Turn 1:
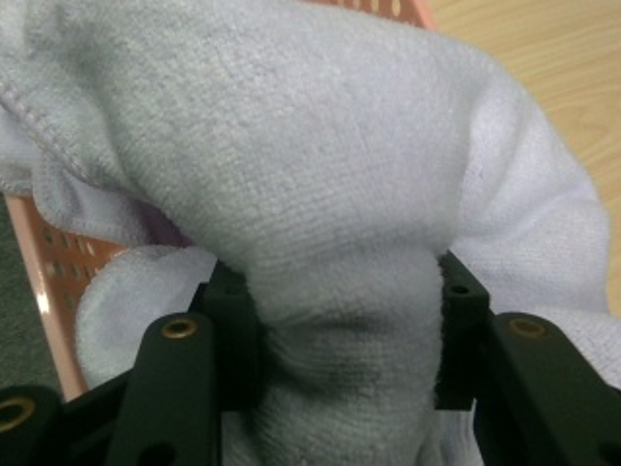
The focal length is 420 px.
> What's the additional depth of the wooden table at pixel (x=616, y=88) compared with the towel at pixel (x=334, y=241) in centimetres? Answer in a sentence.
Seen from the camera, the wooden table at pixel (x=616, y=88) lies further off than the towel at pixel (x=334, y=241) by about 25.5 cm.
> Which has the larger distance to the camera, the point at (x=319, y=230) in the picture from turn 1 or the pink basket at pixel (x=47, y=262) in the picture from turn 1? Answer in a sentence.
From the camera's viewpoint, the farther of the point at (x=319, y=230) in the picture from turn 1 and the pink basket at pixel (x=47, y=262) in the picture from turn 1 is the pink basket at pixel (x=47, y=262) in the picture from turn 1.
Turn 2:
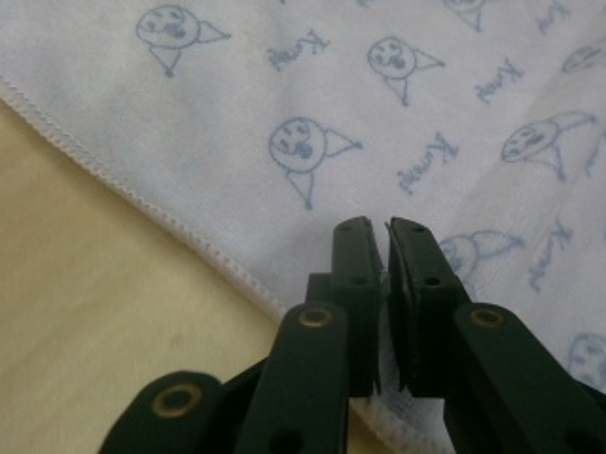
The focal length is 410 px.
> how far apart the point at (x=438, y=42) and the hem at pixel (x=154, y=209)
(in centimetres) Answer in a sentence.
The 3D distance between the point at (x=438, y=42) and the hem at pixel (x=154, y=209) comes to 14.3 cm.
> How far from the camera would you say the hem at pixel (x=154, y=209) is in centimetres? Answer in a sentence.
The camera is separated from the hem at pixel (x=154, y=209) by 11.5 cm.
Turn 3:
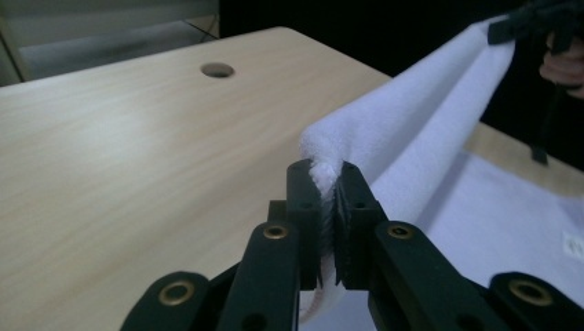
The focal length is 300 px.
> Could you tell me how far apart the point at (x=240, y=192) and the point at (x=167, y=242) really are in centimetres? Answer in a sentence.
The 3D distance between the point at (x=240, y=192) and the point at (x=167, y=242) comes to 7.8 cm.
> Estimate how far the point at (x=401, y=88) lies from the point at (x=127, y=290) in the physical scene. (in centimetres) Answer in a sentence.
The Euclidean distance from the point at (x=127, y=290) to the point at (x=401, y=88) measures 22.5 cm.
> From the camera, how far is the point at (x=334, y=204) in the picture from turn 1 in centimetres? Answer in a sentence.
From the look of it, the point at (x=334, y=204) in the picture from turn 1 is 7.3 cm from the camera.
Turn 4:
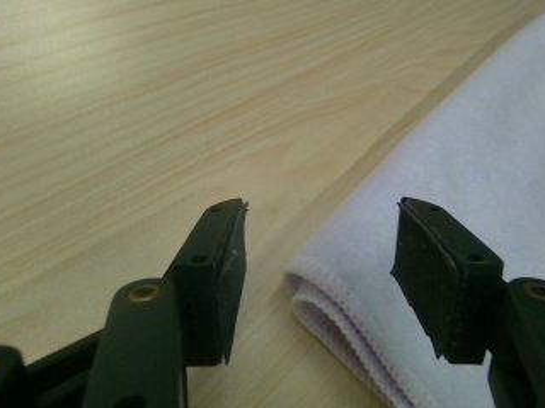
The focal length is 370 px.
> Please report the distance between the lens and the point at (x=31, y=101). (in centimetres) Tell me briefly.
The depth at the point at (x=31, y=101) is 15.6 cm.
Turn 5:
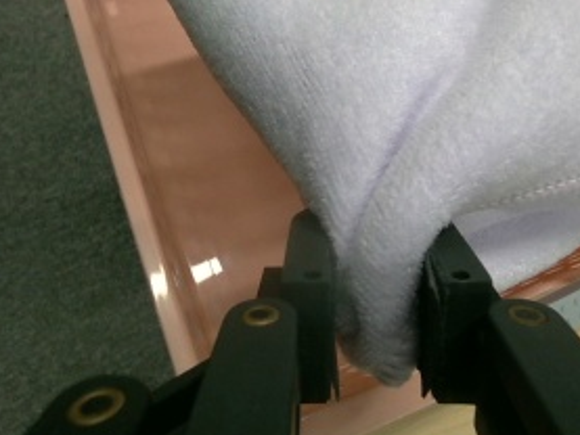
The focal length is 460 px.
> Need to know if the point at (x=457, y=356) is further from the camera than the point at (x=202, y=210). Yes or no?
No
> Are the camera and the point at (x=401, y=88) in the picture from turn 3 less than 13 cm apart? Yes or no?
No
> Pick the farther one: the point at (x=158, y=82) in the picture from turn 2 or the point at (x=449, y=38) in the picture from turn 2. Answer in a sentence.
Between the point at (x=449, y=38) in the picture from turn 2 and the point at (x=158, y=82) in the picture from turn 2, the one that lies farther from the camera is the point at (x=449, y=38) in the picture from turn 2.
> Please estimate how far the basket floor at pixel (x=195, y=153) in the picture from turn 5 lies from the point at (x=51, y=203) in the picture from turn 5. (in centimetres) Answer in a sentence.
The basket floor at pixel (x=195, y=153) in the picture from turn 5 and the point at (x=51, y=203) in the picture from turn 5 are 72.1 cm apart.
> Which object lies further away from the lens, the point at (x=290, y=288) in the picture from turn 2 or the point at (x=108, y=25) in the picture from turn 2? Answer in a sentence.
Given the point at (x=290, y=288) in the picture from turn 2 and the point at (x=108, y=25) in the picture from turn 2, the farther one from the lens is the point at (x=108, y=25) in the picture from turn 2.
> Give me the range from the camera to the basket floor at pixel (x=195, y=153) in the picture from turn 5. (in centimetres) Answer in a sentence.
From the look of it, the basket floor at pixel (x=195, y=153) in the picture from turn 5 is 23.1 cm from the camera.
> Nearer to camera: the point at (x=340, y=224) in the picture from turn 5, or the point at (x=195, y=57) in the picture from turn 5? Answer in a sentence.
The point at (x=340, y=224) in the picture from turn 5 and the point at (x=195, y=57) in the picture from turn 5 differ in depth, and the closer of them is the point at (x=340, y=224) in the picture from turn 5.
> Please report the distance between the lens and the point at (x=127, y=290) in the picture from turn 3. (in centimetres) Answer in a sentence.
From where the picture was taken, the point at (x=127, y=290) in the picture from turn 3 is about 20.6 cm away.
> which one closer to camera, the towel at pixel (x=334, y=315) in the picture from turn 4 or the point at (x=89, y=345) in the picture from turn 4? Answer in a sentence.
Checking the towel at pixel (x=334, y=315) in the picture from turn 4 against the point at (x=89, y=345) in the picture from turn 4, the one with less depth is the point at (x=89, y=345) in the picture from turn 4.
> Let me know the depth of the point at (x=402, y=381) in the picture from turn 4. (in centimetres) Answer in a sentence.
The photo places the point at (x=402, y=381) in the picture from turn 4 at a depth of 12.4 cm.
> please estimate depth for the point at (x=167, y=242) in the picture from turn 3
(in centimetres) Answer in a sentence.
The point at (x=167, y=242) in the picture from turn 3 is at a depth of 23.7 cm.
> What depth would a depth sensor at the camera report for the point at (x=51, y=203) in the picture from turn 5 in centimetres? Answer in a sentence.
From the look of it, the point at (x=51, y=203) in the picture from turn 5 is 84.4 cm from the camera.
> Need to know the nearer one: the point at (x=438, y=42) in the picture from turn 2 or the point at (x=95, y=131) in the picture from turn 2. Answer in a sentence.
Between the point at (x=95, y=131) in the picture from turn 2 and the point at (x=438, y=42) in the picture from turn 2, the nearer to the camera turns out to be the point at (x=95, y=131) in the picture from turn 2.
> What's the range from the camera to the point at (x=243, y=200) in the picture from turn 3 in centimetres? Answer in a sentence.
From where the picture was taken, the point at (x=243, y=200) in the picture from turn 3 is about 28.0 cm away.
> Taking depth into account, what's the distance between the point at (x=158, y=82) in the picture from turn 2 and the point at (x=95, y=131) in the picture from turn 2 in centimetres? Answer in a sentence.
A string stretched from the point at (x=158, y=82) in the picture from turn 2 to the point at (x=95, y=131) in the picture from turn 2 would measure 2.8 cm.
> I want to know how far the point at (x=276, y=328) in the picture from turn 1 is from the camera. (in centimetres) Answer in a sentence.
The point at (x=276, y=328) in the picture from turn 1 appears at a camera distance of 7.8 cm.
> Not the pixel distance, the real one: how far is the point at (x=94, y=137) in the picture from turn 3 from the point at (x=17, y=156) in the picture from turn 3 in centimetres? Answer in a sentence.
The actual distance between the point at (x=94, y=137) in the picture from turn 3 and the point at (x=17, y=156) in the picture from turn 3 is close to 6.2 cm.
